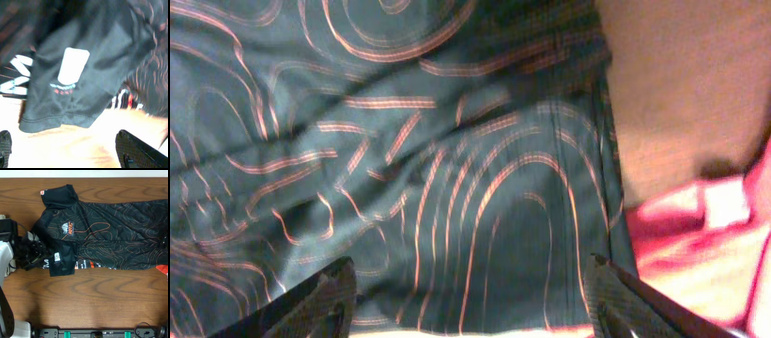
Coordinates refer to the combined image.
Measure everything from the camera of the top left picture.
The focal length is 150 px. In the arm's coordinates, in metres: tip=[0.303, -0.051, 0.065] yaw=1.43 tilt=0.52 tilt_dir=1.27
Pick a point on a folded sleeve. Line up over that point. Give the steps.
Folded sleeve: at (72, 88)
Going straight down, the gripper lands at: (28, 86)
Offset right in the image ~ 0.051 m
Offset up in the image ~ -0.017 m
Image right, in the arm's axes = (cos(yaw), sin(yaw)) = (cos(1.43), sin(1.43)) = (0.140, 0.990)
Image up, in the arm's axes = (-sin(yaw), cos(yaw)) = (-0.990, 0.140)
Move = offset right * image right + offset up * image up = 0.051 * (0.140, 0.990) + (-0.017) * (-0.990, 0.140) = (0.024, 0.048) m
Target = tip + move = (0.303, -0.051) + (0.024, 0.048) = (0.327, -0.003) m
Distance to move = sqrt(0.024**2 + 0.048**2) = 0.054 m
Lined up to begin with (within 0.02 m)? 0.054 >= 0.02, so no
